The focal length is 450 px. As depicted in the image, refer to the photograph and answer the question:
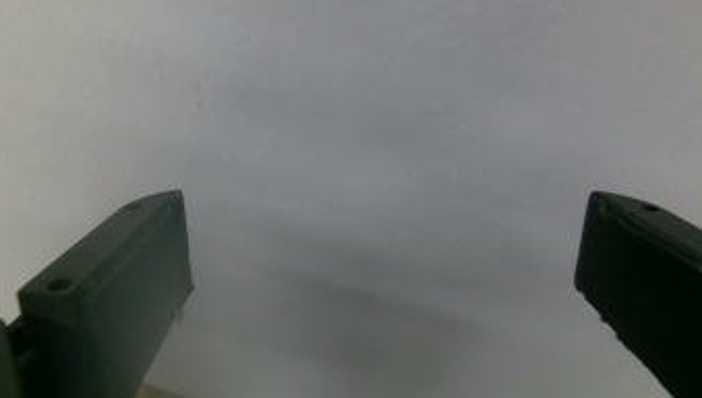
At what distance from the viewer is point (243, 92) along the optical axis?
0.139 meters

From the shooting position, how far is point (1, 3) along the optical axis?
5.07 inches

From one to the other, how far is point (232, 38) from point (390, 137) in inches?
2.26

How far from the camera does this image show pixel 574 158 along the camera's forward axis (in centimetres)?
14.8

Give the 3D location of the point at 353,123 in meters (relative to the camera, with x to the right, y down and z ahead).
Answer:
(0.001, -0.024, 0.142)

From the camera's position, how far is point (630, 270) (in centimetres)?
8.3

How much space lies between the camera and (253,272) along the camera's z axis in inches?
6.14

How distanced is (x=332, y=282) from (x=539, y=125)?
86 mm

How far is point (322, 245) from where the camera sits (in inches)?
6.06

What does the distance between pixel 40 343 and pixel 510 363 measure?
6.07 inches

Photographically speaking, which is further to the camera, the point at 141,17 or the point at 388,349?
the point at 388,349

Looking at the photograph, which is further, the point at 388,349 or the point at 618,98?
the point at 388,349

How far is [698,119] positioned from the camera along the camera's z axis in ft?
0.477

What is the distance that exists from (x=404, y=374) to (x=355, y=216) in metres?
0.064

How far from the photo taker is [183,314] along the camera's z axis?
6.26 inches

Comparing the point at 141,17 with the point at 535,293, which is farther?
the point at 535,293

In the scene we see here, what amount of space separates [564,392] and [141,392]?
6.18 inches

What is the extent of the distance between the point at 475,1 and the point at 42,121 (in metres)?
0.140

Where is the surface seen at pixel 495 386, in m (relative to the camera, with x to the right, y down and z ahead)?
(0.054, 0.070, 0.172)

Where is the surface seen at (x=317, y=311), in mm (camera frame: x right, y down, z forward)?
(-12, 40, 161)

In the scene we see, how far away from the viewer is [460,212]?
0.152 metres
